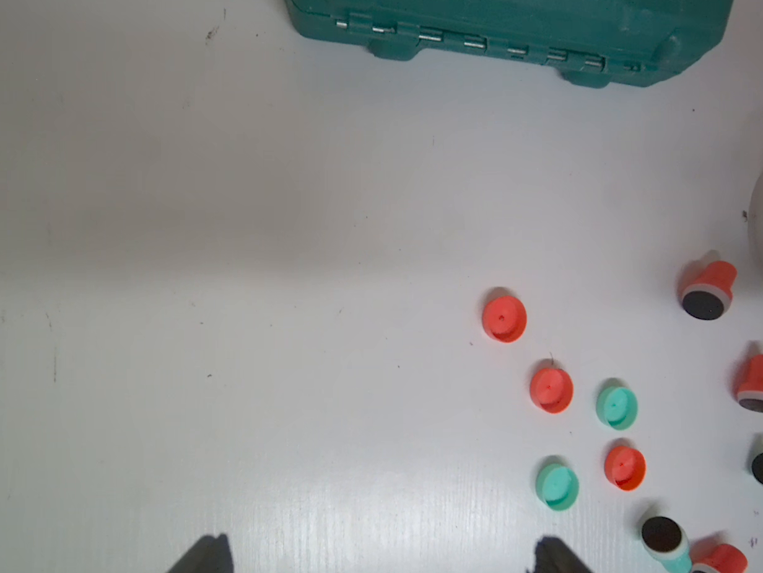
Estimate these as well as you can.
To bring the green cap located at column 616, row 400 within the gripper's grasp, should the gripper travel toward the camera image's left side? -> no
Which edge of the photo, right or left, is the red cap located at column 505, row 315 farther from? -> left
